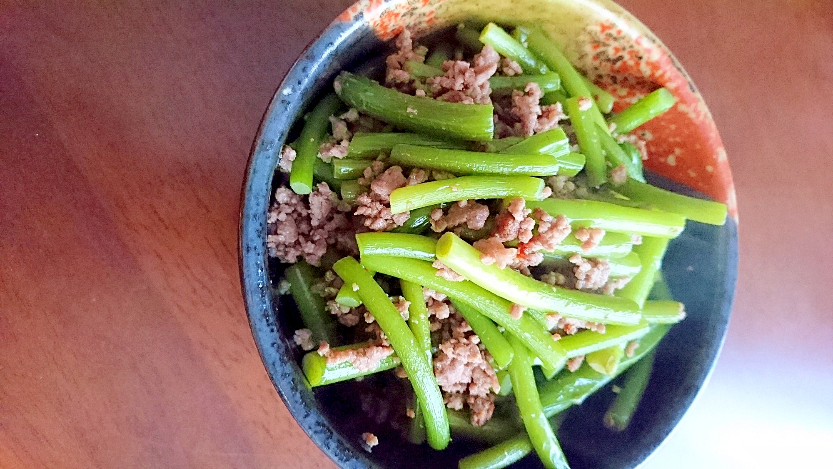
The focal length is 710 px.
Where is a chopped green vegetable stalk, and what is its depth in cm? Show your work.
Pixel: (475, 302)
Opposite edges: (363, 255), (563, 350)
Apparent span = √((563 − 363)² + (350 − 255)²) = 221 px
Real span ≈ 5.3 cm
Distance = focal length × real span / apparent span = 710 × 5.3 / 221 = 17.0 cm
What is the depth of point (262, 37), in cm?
20.4
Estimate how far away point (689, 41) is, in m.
0.232
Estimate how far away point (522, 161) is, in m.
0.165
